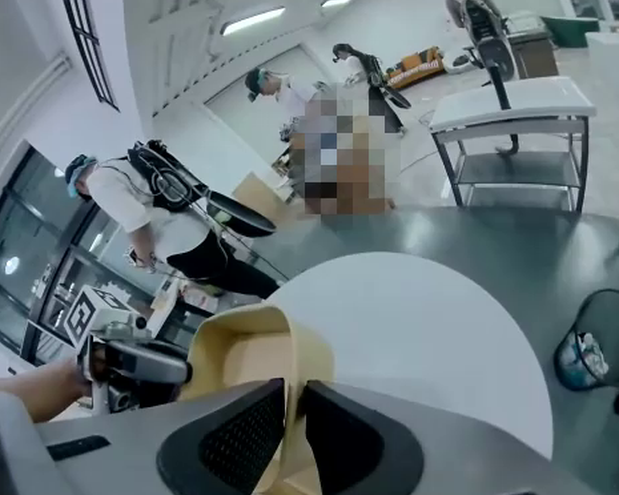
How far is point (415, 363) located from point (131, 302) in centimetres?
418.9

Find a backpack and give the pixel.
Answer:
[173,180]

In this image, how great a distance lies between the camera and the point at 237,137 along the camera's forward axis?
11.699ft

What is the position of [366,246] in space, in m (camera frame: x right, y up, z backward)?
(0.381, 0.010, -1.330)

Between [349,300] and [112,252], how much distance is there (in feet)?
13.343

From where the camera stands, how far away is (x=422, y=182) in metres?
1.806

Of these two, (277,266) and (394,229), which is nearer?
(394,229)

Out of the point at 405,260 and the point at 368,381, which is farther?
the point at 405,260

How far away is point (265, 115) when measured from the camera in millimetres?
3891

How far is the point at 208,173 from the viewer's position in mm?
3272

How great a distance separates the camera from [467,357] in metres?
0.129

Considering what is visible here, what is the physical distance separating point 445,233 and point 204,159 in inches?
145.52

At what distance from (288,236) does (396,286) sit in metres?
2.185

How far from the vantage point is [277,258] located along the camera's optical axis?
7.092 feet

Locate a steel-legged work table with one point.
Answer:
(513, 125)

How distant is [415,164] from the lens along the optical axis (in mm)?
2079

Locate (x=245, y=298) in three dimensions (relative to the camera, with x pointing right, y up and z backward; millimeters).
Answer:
(-701, -551, -2078)

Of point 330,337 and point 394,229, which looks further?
point 394,229

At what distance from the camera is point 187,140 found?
3.031 m
